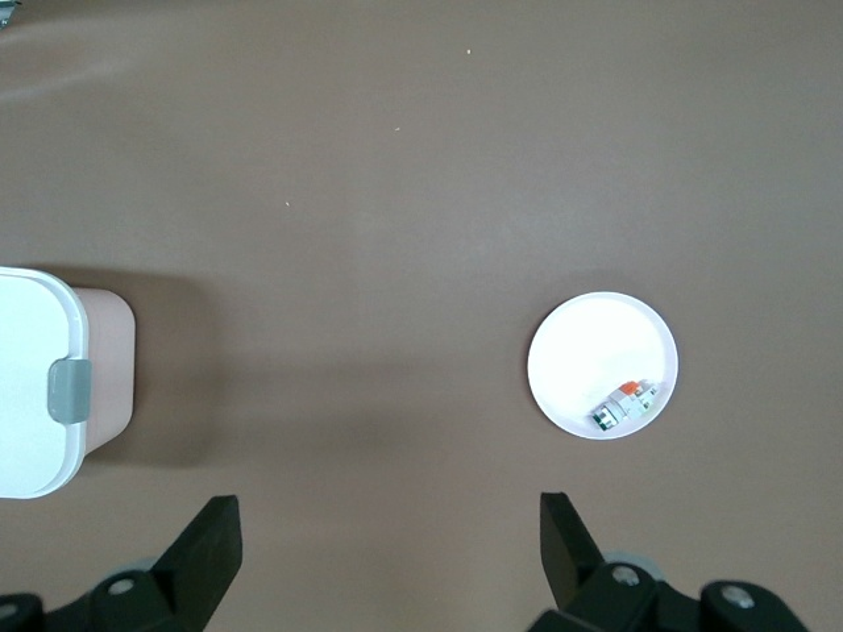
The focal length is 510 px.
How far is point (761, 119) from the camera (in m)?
0.620
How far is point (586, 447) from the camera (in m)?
0.652
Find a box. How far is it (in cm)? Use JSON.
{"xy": [34, 382], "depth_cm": 50.9}
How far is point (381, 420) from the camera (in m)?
0.658
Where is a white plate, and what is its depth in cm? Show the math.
Pixel: (580, 349)
Opposite edges: (527, 366), (677, 366)
Size in pixels = 677 - 527 = 150 px
Actual size ~ 18.7 cm
Depth = focal length * actual size / size in pixels = 510 * 18.7 / 150 = 63.6 cm
